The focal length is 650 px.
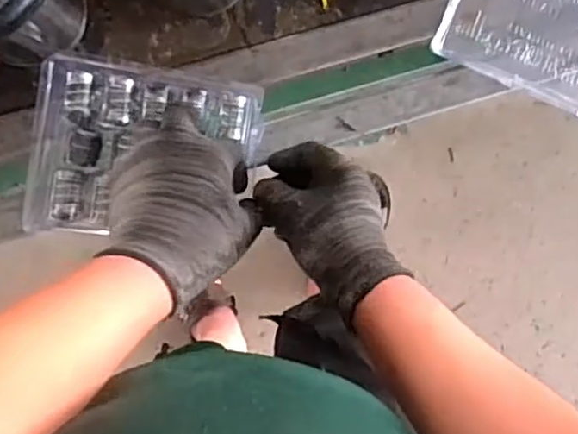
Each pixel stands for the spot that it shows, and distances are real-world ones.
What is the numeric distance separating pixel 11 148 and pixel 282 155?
0.228 m

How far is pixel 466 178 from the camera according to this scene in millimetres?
1392

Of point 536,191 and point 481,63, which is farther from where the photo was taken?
point 536,191

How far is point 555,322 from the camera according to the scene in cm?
144.5

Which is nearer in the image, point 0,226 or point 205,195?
point 205,195

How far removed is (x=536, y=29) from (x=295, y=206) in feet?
0.940

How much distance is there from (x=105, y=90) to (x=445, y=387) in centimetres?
35.3

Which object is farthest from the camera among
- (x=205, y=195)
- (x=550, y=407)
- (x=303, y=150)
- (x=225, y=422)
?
(x=303, y=150)

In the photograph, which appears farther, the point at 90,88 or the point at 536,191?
the point at 536,191

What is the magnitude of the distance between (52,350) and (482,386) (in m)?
0.240

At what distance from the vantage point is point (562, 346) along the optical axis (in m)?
1.451

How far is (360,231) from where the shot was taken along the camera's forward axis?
468 millimetres

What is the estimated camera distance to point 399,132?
4.478 ft

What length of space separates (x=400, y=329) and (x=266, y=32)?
286mm

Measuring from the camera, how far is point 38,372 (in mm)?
338

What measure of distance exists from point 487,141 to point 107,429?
1.218 meters

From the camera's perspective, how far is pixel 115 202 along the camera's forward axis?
0.467 meters

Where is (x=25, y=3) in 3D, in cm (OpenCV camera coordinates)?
(-14.9, -12.1, 37.7)

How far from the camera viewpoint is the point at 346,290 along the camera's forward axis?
1.503ft

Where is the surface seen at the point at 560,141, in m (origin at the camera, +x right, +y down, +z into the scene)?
(0.609, -0.168, 1.400)

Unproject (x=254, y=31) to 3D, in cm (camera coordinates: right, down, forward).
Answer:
(-2.9, -16.1, 55.9)

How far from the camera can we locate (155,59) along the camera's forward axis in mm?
557

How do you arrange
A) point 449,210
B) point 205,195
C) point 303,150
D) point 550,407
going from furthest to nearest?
point 449,210, point 303,150, point 205,195, point 550,407
